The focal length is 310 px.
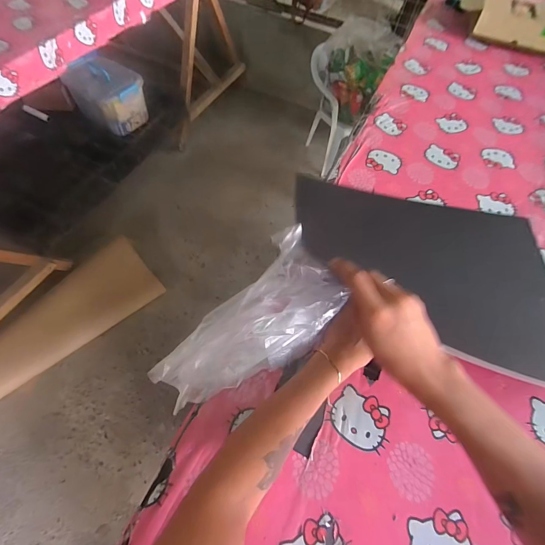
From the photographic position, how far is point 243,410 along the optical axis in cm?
45.3

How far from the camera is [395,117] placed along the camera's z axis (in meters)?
0.84

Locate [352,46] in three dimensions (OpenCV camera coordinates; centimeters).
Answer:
(36.0, -103.0, 143.0)

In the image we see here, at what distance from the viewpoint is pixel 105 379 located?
51.46 inches

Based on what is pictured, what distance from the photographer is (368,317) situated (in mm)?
317

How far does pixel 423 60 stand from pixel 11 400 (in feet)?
6.34

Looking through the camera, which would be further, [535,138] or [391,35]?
[391,35]

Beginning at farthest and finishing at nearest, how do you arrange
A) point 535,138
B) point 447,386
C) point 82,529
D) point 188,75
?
point 188,75 → point 82,529 → point 535,138 → point 447,386

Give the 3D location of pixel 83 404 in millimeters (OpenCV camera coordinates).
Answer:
(-760, 527, 1241)

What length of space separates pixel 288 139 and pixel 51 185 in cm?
148.5

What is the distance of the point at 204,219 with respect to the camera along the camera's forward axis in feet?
5.87

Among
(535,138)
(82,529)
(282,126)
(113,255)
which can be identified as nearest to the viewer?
(535,138)

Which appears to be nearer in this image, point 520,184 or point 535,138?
point 520,184

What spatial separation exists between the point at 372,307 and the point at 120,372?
1326 millimetres

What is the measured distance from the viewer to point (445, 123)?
84.8cm

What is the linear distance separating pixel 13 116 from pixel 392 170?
1823 millimetres

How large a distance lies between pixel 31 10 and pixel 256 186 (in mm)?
1194

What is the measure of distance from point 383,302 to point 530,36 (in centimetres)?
135.3

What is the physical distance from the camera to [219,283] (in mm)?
1526

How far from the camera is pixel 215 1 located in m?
1.70

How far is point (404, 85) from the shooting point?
3.021ft

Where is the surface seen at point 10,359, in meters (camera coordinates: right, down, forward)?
(-1.078, 0.356, 1.263)

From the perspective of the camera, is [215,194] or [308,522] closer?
[308,522]
